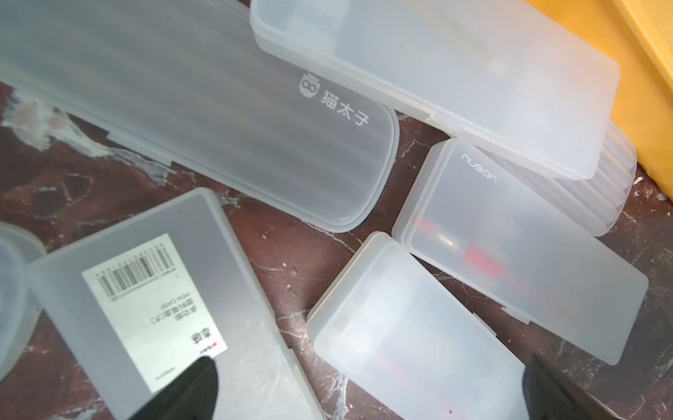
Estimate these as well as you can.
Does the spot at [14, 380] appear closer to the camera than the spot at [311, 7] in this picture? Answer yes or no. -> no
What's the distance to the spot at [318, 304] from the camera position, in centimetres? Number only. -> 18.5
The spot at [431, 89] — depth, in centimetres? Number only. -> 14.3
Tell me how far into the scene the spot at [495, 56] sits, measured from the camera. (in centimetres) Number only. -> 14.9
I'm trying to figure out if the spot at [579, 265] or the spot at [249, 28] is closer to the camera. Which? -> spot at [249, 28]
